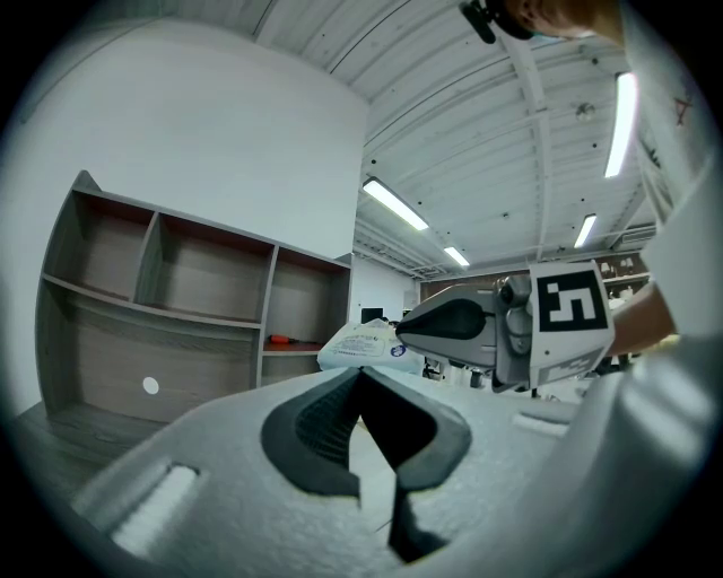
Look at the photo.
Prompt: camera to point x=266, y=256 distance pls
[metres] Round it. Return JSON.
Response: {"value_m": 0.49}

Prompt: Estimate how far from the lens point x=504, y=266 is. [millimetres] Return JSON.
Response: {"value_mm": 3793}

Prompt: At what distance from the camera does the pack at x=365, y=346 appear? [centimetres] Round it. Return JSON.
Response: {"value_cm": 19}

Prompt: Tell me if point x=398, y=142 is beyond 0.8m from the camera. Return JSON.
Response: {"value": true}

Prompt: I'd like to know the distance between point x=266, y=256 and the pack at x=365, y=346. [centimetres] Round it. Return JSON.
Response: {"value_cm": 46}

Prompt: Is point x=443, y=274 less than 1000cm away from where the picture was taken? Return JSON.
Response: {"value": true}

